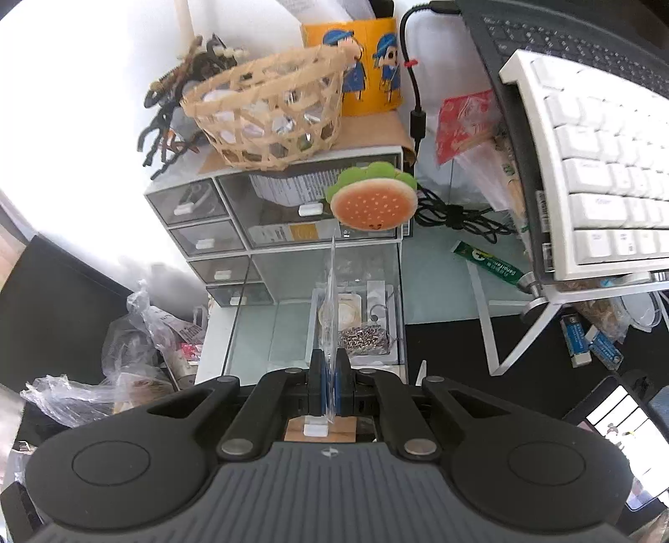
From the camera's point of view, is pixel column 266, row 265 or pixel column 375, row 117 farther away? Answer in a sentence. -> In this photo, of pixel column 375, row 117 and pixel column 266, row 265, the more distant one is pixel column 266, row 265.
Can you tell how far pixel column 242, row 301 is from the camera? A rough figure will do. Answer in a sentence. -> Relative to the camera, pixel column 242, row 301 sits at a depth of 364 millimeters.
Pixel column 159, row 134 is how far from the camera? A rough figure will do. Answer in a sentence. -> Measured from the camera, pixel column 159, row 134 is 213 millimeters away.
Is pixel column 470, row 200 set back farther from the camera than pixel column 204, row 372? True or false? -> True.
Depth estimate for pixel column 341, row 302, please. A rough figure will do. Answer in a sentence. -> The range from the camera to pixel column 341, row 302 is 326 millimeters.
